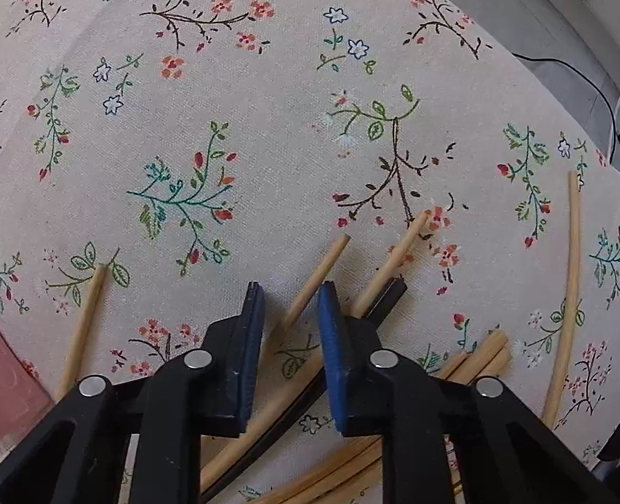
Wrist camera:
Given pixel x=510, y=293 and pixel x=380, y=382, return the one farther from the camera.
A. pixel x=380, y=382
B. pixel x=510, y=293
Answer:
B
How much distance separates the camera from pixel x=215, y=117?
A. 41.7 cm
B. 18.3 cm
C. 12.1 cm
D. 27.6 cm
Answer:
C
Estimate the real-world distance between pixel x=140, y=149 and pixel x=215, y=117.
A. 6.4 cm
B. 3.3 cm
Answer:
B
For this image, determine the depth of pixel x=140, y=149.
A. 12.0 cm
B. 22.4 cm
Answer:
A
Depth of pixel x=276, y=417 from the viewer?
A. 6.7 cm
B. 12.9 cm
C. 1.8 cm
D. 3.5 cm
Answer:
B
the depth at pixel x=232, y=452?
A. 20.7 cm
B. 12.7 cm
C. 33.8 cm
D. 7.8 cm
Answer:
B
